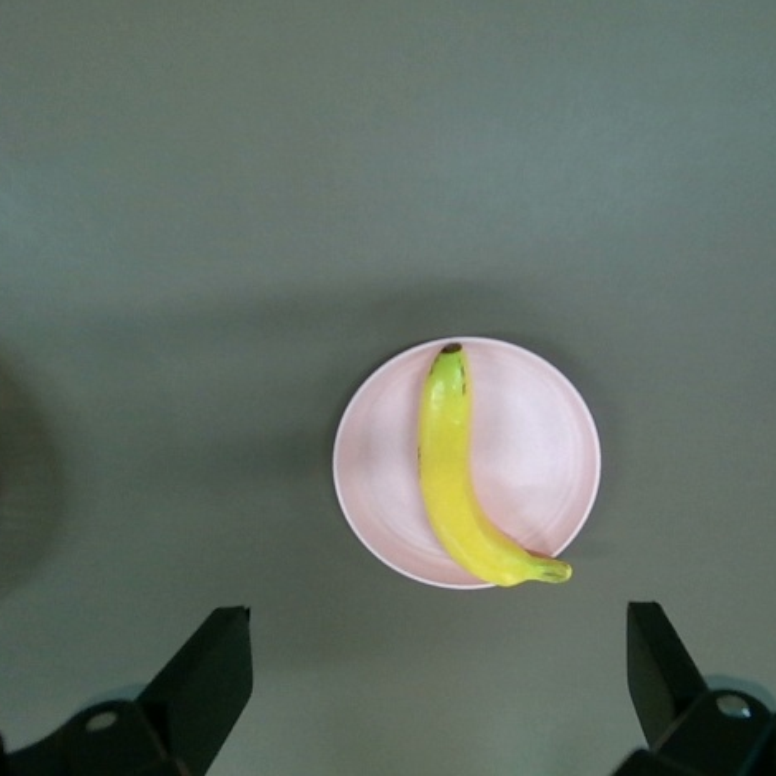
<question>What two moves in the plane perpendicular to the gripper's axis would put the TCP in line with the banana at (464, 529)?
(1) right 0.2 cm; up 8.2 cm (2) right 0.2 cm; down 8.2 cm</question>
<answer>(2) right 0.2 cm; down 8.2 cm</answer>
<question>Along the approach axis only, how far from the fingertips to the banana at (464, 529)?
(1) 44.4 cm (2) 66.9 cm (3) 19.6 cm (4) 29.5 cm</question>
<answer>(4) 29.5 cm</answer>
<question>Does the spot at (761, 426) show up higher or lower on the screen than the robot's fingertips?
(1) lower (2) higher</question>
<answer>(2) higher</answer>
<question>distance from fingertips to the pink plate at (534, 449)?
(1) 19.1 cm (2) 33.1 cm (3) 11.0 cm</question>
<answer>(2) 33.1 cm</answer>
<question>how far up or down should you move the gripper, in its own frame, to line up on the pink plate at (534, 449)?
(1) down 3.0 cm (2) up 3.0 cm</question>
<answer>(1) down 3.0 cm</answer>
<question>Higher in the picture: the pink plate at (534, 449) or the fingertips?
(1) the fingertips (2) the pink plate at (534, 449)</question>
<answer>(2) the pink plate at (534, 449)</answer>
